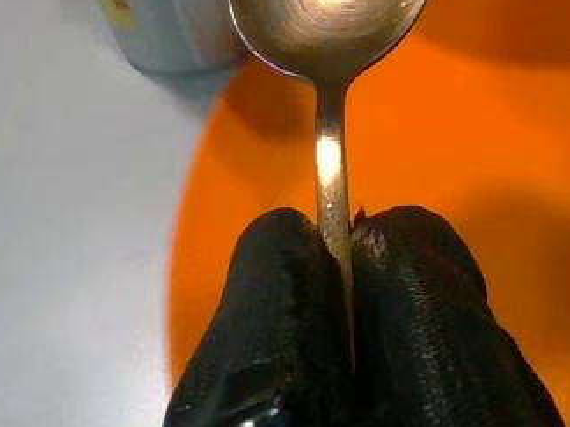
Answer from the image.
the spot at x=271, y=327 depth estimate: 7 centimeters
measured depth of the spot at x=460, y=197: 19 centimeters
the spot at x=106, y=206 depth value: 23 centimeters
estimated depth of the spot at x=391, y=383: 7 centimeters
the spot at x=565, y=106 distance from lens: 20 centimeters
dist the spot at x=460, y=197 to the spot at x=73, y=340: 11 centimeters
